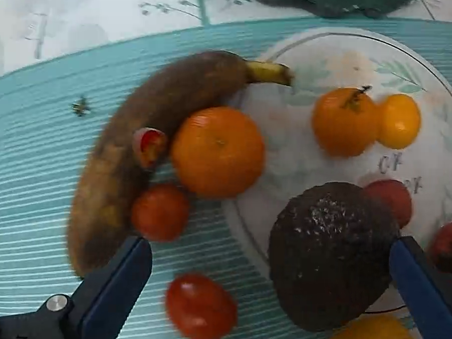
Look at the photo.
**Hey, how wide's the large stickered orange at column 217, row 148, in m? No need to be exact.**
Approximately 0.05 m

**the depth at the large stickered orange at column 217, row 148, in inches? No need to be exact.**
Approximately 5 in

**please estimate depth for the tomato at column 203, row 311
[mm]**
Approximately 125 mm

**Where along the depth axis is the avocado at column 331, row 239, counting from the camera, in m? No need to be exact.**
Approximately 0.11 m

